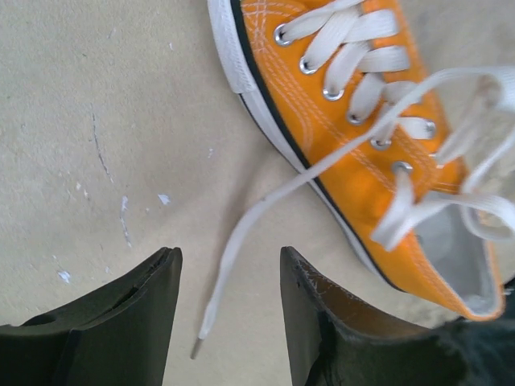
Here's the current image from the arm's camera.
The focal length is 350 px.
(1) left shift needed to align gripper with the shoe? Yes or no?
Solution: no
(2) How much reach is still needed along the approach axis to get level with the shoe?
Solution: 6.4 cm
